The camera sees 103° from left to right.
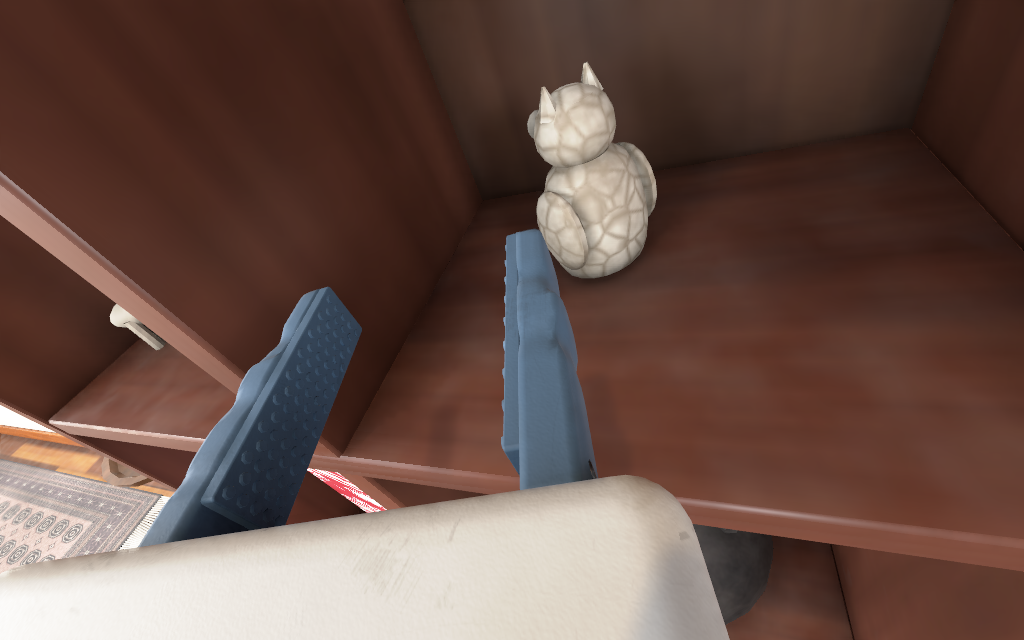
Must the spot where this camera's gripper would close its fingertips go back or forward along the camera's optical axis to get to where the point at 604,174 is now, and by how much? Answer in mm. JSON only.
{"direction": "forward", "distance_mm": 78}

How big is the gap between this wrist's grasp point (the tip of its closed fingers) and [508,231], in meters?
0.202

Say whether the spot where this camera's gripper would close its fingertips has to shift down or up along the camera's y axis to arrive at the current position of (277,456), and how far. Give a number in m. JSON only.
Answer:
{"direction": "down", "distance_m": 0.054}

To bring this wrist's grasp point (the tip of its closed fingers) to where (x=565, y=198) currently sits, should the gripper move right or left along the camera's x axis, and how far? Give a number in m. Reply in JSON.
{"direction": "right", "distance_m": 0.028}

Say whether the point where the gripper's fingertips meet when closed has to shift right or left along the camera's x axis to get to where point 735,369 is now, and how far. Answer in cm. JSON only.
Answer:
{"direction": "right", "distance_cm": 9.9}

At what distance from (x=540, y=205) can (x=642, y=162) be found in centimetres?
6.3

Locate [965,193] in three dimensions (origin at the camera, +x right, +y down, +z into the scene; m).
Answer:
(0.236, -0.066, 0.212)

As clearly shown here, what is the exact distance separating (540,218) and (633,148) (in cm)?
6.6

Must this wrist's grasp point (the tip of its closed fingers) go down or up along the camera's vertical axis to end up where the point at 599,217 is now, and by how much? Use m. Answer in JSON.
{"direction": "up", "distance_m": 0.037}

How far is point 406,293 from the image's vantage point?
0.275m

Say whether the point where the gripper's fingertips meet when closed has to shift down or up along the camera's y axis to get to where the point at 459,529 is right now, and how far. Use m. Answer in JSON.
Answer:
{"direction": "down", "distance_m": 0.046}

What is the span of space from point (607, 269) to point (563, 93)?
3.86 inches

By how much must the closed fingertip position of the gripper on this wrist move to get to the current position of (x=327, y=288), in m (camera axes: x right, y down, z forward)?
(-0.064, 0.008, 0.005)

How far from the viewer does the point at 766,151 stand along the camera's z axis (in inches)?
11.70

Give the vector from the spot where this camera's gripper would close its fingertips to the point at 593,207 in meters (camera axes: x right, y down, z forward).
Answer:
(0.043, -0.041, 0.083)

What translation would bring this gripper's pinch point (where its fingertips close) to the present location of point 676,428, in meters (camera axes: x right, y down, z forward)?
(0.069, 0.065, 0.036)

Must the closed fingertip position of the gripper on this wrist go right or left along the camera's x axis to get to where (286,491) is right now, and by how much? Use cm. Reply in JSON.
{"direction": "left", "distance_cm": 5.9}

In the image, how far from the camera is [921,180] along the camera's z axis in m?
0.228

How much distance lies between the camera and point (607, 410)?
188 millimetres

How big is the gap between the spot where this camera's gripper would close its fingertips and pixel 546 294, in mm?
39
